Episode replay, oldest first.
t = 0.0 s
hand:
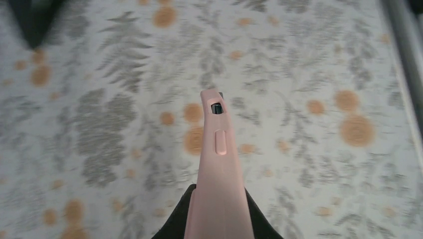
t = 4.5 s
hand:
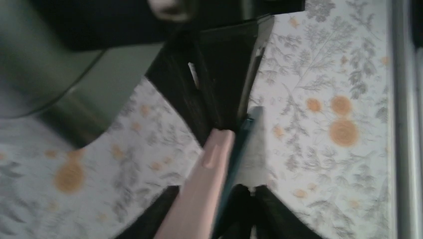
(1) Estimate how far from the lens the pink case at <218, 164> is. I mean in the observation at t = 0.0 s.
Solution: 8.2 centimeters
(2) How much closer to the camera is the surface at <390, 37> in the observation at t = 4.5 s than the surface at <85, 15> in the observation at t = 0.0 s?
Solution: 5.2 centimeters
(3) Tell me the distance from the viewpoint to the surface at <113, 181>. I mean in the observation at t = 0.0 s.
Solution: 30.5 centimeters
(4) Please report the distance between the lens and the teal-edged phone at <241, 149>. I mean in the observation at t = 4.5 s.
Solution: 10.6 centimeters
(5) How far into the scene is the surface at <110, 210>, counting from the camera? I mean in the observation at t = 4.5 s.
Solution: 29.8 centimeters
